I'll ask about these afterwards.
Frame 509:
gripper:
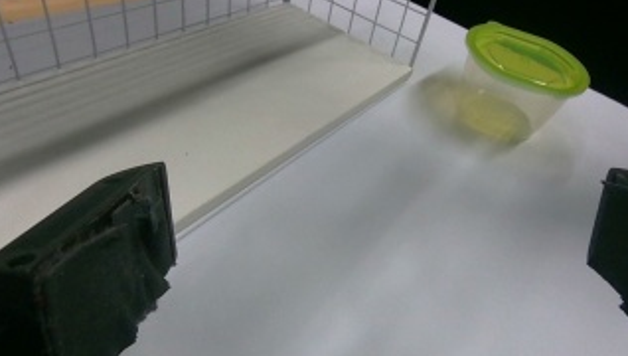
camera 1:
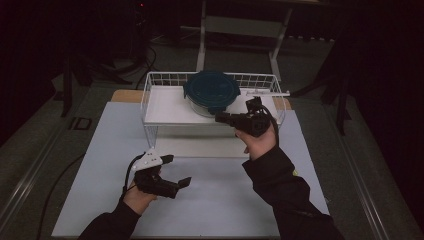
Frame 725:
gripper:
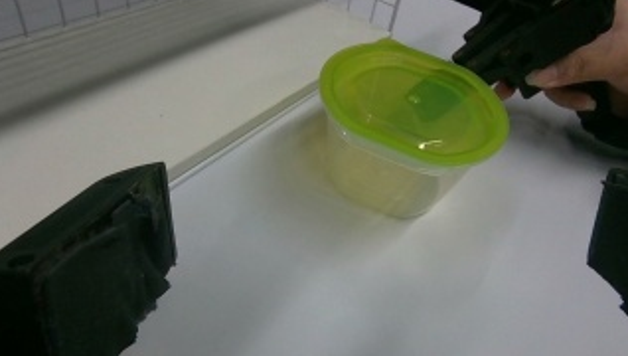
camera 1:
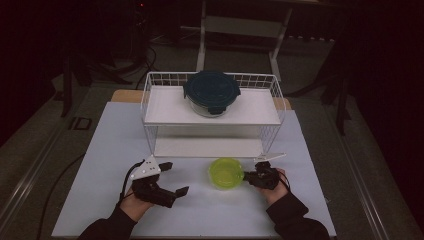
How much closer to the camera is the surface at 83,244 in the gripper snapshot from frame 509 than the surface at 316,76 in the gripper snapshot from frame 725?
249 mm

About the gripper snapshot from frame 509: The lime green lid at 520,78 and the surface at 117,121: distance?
279 mm

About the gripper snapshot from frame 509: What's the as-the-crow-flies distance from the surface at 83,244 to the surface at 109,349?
19 mm

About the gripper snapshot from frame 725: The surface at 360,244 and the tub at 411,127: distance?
73 mm

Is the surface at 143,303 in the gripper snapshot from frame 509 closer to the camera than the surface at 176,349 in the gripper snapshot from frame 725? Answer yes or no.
Yes

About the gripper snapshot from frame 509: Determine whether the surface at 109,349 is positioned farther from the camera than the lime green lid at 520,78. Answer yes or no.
No

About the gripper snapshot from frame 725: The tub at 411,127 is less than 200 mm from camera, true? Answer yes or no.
No

